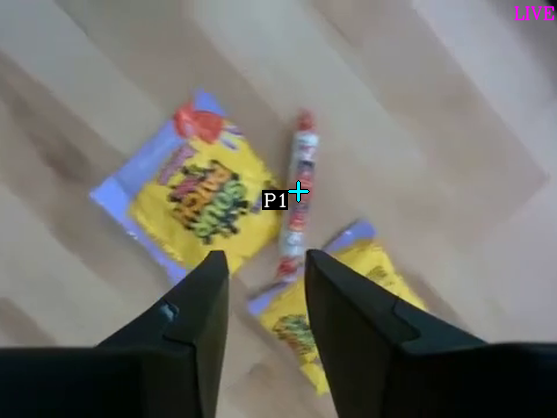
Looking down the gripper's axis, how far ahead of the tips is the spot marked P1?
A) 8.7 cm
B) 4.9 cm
A)
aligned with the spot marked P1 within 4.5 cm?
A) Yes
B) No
A)
